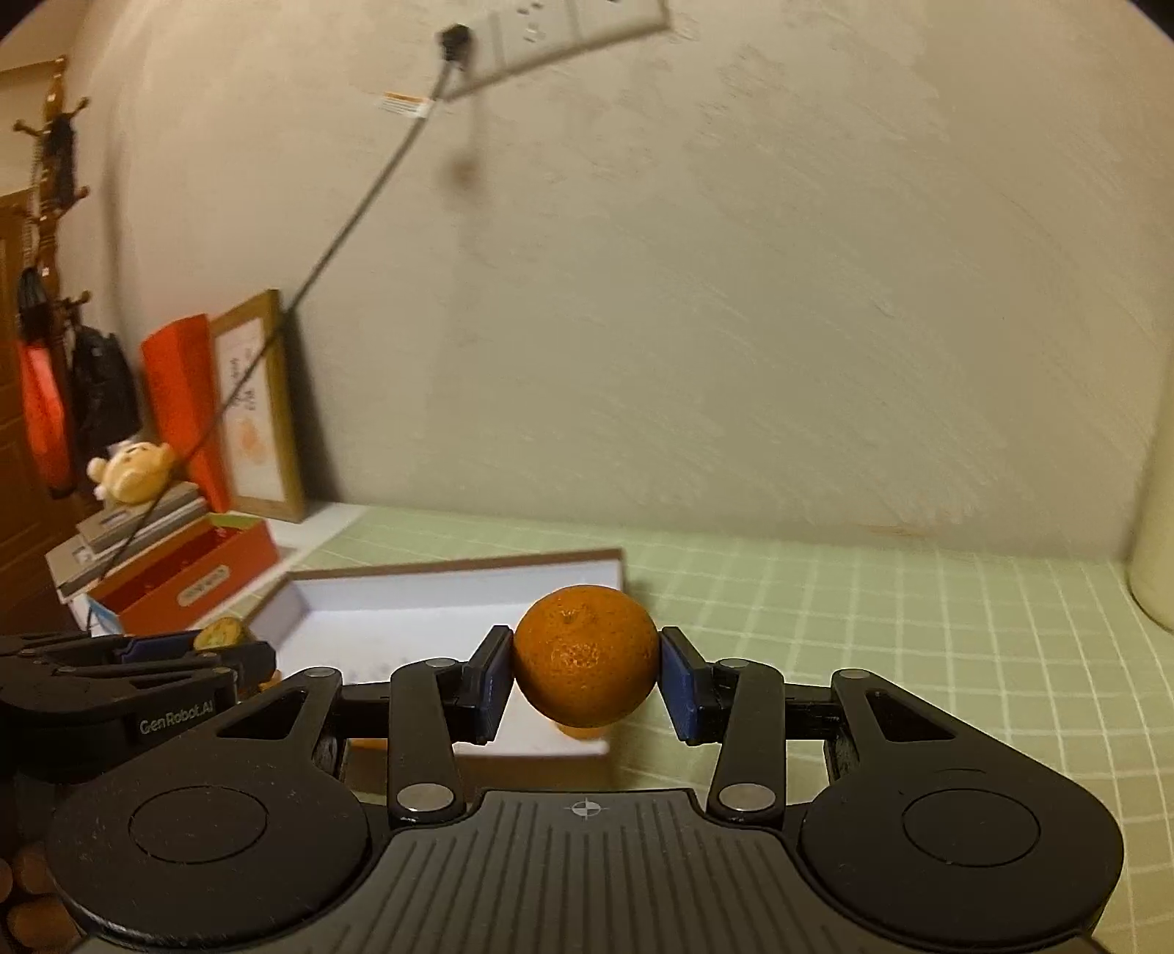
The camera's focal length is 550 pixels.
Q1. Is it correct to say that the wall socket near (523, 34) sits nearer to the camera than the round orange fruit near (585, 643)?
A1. no

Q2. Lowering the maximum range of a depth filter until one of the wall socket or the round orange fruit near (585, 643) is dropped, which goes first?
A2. the wall socket

